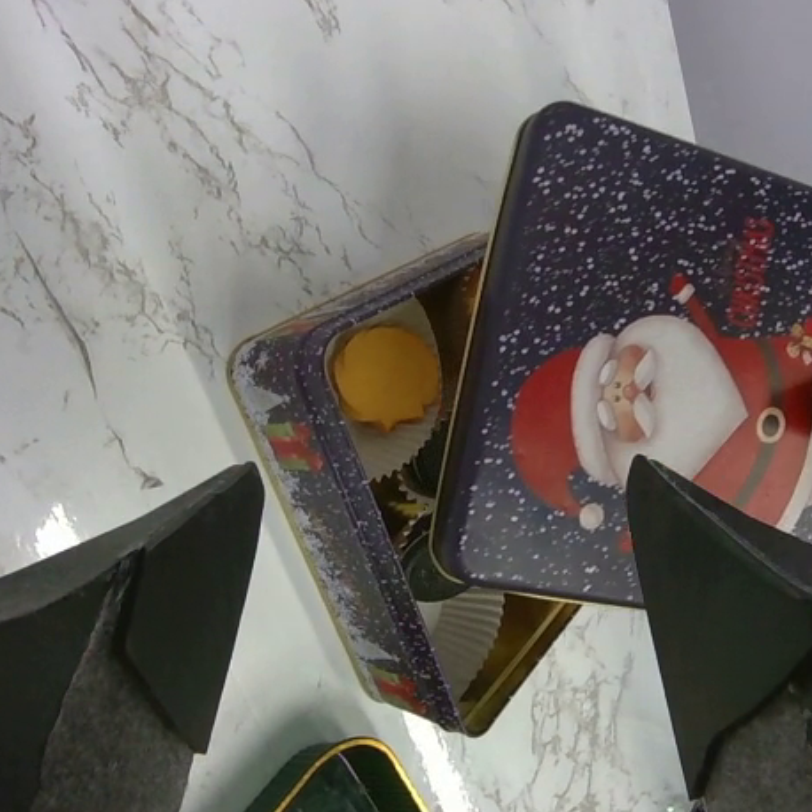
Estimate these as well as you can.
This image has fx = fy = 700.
Camera view: the white pleated paper liner @ 385,451 left or right of the gripper?
left
Distance, please: fingertips to the lid @ 679,296. Give it in centimeters. Round it. Don't use digits.
fourteen centimetres
How deep is the white pleated paper liner @ 385,451 relative to the fingertips, in the gripper's pointing direction, in centimeters? Round it. Don't use digits.
eight centimetres
What's the along-axis gap between the gripper tips and the orange cookie @ 385,371, in centimeters? Round it. Don't use digits.
eleven centimetres
